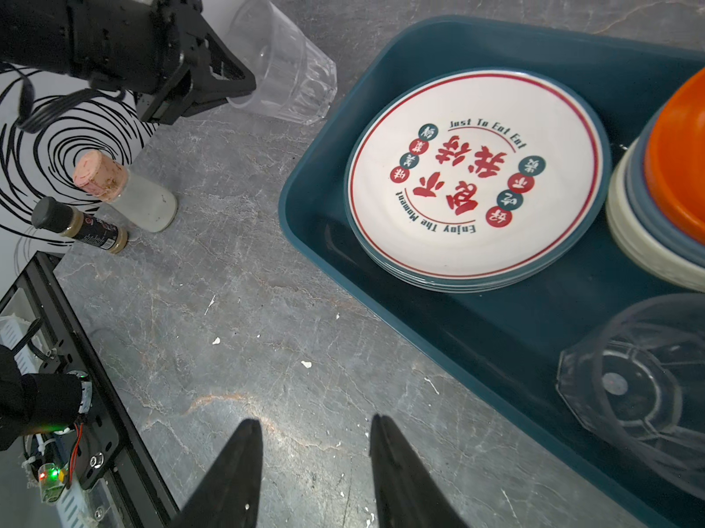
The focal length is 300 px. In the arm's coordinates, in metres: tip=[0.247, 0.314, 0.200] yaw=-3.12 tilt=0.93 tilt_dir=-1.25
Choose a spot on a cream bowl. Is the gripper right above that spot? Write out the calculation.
Cream bowl: at (651, 265)
Where the gripper would land: (390, 408)
Offset right in the picture ≈ 0.176 m
Offset up in the picture ≈ 0.078 m
Picture right, in the arm's axes = (cos(yaw), sin(yaw)) = (cos(-3.12), sin(-3.12)) = (-1.000, -0.022)
Picture up, in the arm's axes = (-sin(yaw), cos(yaw)) = (0.022, -1.000)
Move = offset right × picture right + offset up × picture up = 0.176 × (-1.000, -0.022) + 0.078 × (0.022, -1.000) = (-0.174, -0.082) m
New position = tip + move = (0.247, 0.314) + (-0.174, -0.082) = (0.073, 0.232) m
Distance to move = √((-0.174)² + (-0.082)²) = 0.192 m
Lined up (within 0.02 m)? 0.192 ≥ 0.02, so no
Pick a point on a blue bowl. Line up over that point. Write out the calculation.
Blue bowl: at (655, 229)
Where the gripper would land: (390, 408)
Offset right in the picture ≈ 0.169 m
Offset up in the picture ≈ 0.091 m
Picture right, in the arm's axes = (cos(yaw), sin(yaw)) = (cos(-3.12), sin(-3.12)) = (-1.000, -0.022)
Picture up, in the arm's axes = (-sin(yaw), cos(yaw)) = (0.022, -1.000)
Move = offset right × picture right + offset up × picture up = 0.169 × (-1.000, -0.022) + 0.091 × (0.022, -1.000) = (-0.167, -0.095) m
New position = tip + move = (0.247, 0.314) + (-0.167, -0.095) = (0.080, 0.219) m
Distance to move = √((-0.167)² + (-0.095)²) = 0.192 m
Lined up already (within 0.02 m)? 0.192 ≥ 0.02, so no
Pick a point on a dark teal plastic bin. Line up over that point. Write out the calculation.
Dark teal plastic bin: at (302, 214)
Where the gripper would land: (390, 408)
Offset right in the picture ≈ -0.063 m
Offset up in the picture ≈ 0.168 m
Picture right, in the arm's axes = (cos(yaw), sin(yaw)) = (cos(-3.12), sin(-3.12)) = (-1.000, -0.022)
Picture up, in the arm's axes = (-sin(yaw), cos(yaw)) = (0.022, -1.000)
Move = offset right × picture right + offset up × picture up = -0.063 × (-1.000, -0.022) + 0.168 × (0.022, -1.000) = (0.067, -0.167) m
New position = tip + move = (0.247, 0.314) + (0.067, -0.167) = (0.314, 0.147) m
Distance to move = √(0.067² + (-0.167)²) = 0.180 m
Lined up already (within 0.02 m)? 0.180 ≥ 0.02, so no
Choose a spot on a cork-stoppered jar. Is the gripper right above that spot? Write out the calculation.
Cork-stoppered jar: at (134, 191)
Where the gripper would land: (390, 408)
Offset right in the picture ≈ -0.296 m
Offset up in the picture ≈ 0.242 m
Picture right, in the arm's axes = (cos(yaw), sin(yaw)) = (cos(-3.12), sin(-3.12)) = (-1.000, -0.022)
Picture up, in the arm's axes = (-sin(yaw), cos(yaw)) = (0.022, -1.000)
Move = offset right × picture right + offset up × picture up = -0.296 × (-1.000, -0.022) + 0.242 × (0.022, -1.000) = (0.301, -0.235) m
New position = tip + move = (0.247, 0.314) + (0.301, -0.235) = (0.548, 0.079) m
Distance to move = √(0.301² + (-0.235)²) = 0.382 m
Lined up (within 0.02 m)? 0.382 ≥ 0.02, so no
